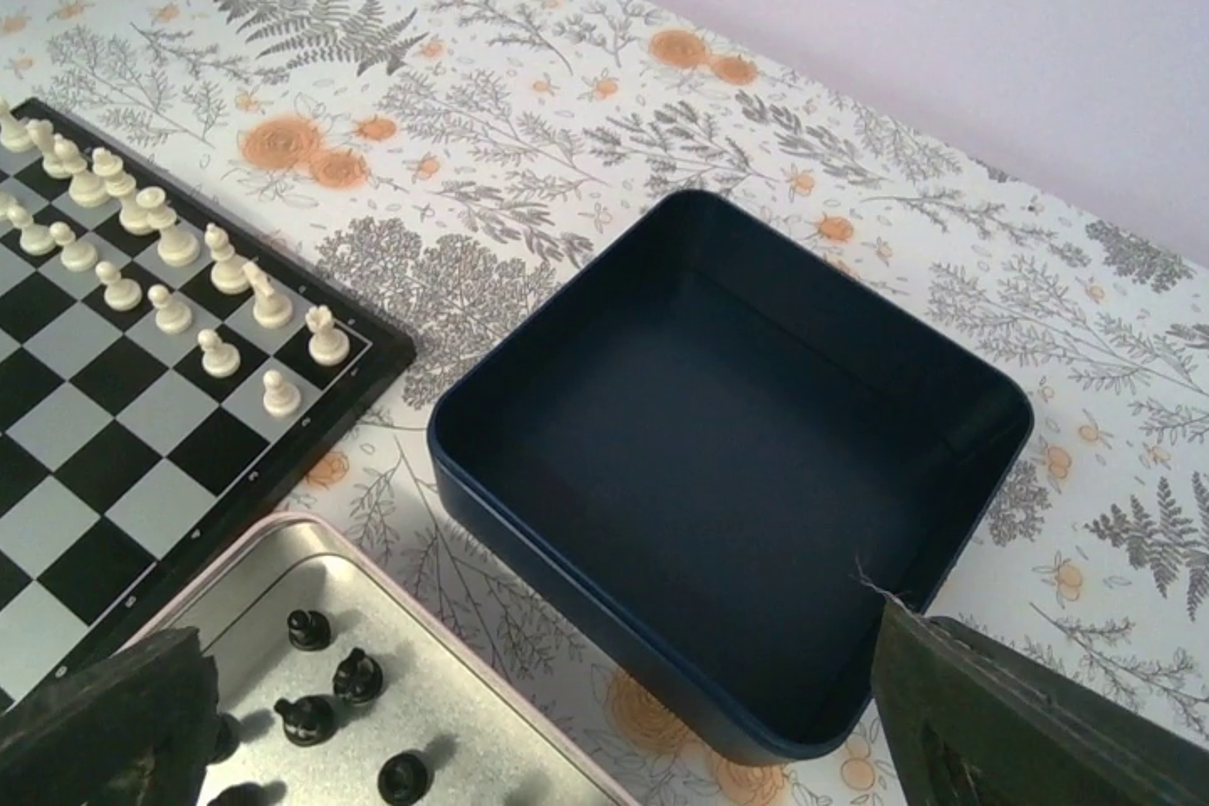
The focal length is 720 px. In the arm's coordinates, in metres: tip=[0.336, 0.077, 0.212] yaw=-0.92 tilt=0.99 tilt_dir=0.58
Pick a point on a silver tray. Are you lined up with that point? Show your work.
Silver tray: at (450, 714)
Going straight down, the gripper lands at: (515, 775)
Error right in the image ≈ -0.025 m
Error up in the image ≈ 0.020 m
Image right, in the arm's axes = (cos(yaw), sin(yaw)) = (cos(-0.92), sin(-0.92)) = (0.606, -0.796)
Image up, in the arm's axes = (-sin(yaw), cos(yaw)) = (0.796, 0.606)
Move = error right · image right + error up · image up = -0.025 · (0.606, -0.796) + 0.020 · (0.796, 0.606) = (0.001, 0.032) m
Target = tip + move = (0.336, 0.077) + (0.001, 0.032) = (0.337, 0.109) m
Length of the move = √(0.001² + 0.032²) = 0.032 m
Lined up (within 0.02 m)? 0.032 ≥ 0.02, so no
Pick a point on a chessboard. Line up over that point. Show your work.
Chessboard: at (64, 452)
Going straight down, the gripper lands at: (515, 775)
Error right in the image ≈ -0.195 m
Error up in the image ≈ 0.118 m
Image right, in the arm's axes = (cos(yaw), sin(yaw)) = (cos(-0.92), sin(-0.92)) = (0.606, -0.796)
Image up, in the arm's axes = (-sin(yaw), cos(yaw)) = (0.796, 0.606)
Move = error right · image right + error up · image up = -0.195 · (0.606, -0.796) + 0.118 · (0.796, 0.606) = (-0.024, 0.227) m
Target = tip + move = (0.336, 0.077) + (-0.024, 0.227) = (0.312, 0.304) m
Length of the move = √((-0.024)² + 0.227²) = 0.228 m
Lined up before the move (within 0.02 m)? 0.228 ≥ 0.02, so no
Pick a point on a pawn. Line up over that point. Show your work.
Pawn: at (173, 311)
Going straight down, the gripper lands at: (515, 775)
Error right in the image ≈ -0.166 m
Error up in the image ≈ 0.189 m
Image right, in the arm's axes = (cos(yaw), sin(yaw)) = (cos(-0.92), sin(-0.92)) = (0.606, -0.796)
Image up, in the arm's axes = (-sin(yaw), cos(yaw)) = (0.796, 0.606)
Move = error right · image right + error up · image up = -0.166 · (0.606, -0.796) + 0.189 · (0.796, 0.606) = (0.050, 0.247) m
Target = tip + move = (0.336, 0.077) + (0.050, 0.247) = (0.386, 0.324) m
Length of the move = √(0.050² + 0.247²) = 0.252 m
Lined up before the move (within 0.02 m)? 0.252 ≥ 0.02, so no
